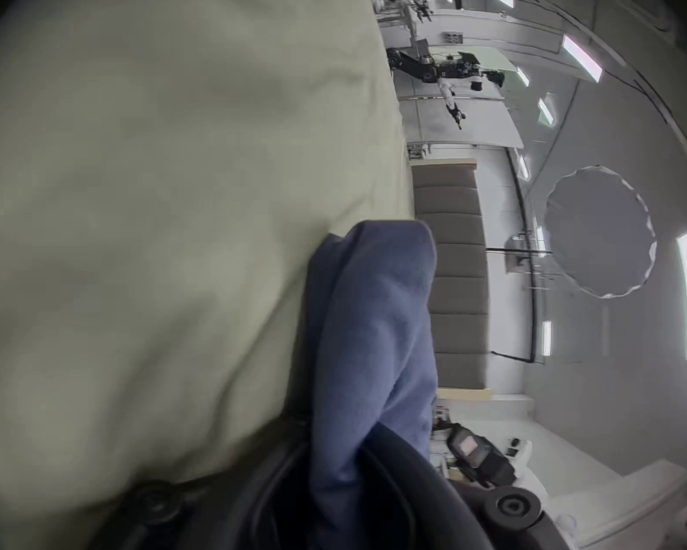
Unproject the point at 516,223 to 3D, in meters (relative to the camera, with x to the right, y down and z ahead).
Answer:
(4.897, -1.582, 5.865)

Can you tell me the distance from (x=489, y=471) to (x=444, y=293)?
2.782 feet

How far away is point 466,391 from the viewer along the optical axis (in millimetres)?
865

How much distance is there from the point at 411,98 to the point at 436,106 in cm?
38.0

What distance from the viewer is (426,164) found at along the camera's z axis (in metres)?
1.218

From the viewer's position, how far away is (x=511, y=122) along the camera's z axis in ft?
7.433

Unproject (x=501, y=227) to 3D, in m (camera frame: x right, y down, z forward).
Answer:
(4.377, -1.422, 5.948)

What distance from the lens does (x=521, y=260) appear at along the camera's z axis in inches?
212.47

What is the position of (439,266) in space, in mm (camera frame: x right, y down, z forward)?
(420, -44, 1034)

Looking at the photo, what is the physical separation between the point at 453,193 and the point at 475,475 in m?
1.181

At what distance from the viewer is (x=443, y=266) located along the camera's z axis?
1029mm

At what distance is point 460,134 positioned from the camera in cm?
238.3

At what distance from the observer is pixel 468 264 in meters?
1.003

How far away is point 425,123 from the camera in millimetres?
2602

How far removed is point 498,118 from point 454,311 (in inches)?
116.60

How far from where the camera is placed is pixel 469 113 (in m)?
2.468

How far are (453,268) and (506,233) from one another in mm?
6435

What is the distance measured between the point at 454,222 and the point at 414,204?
213 millimetres
